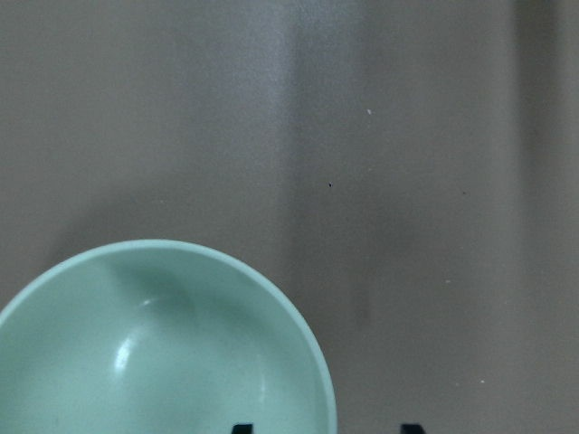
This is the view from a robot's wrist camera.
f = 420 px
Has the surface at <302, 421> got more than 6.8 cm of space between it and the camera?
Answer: Yes.
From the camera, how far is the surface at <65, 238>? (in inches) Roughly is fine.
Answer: It's 8 in away.
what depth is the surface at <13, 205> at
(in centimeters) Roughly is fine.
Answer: Around 20 cm.
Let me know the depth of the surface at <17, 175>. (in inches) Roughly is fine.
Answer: 8 in, roughly.
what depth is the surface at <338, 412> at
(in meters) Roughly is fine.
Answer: Roughly 0.20 m.
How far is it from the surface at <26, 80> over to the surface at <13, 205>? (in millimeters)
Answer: Approximately 63 mm.
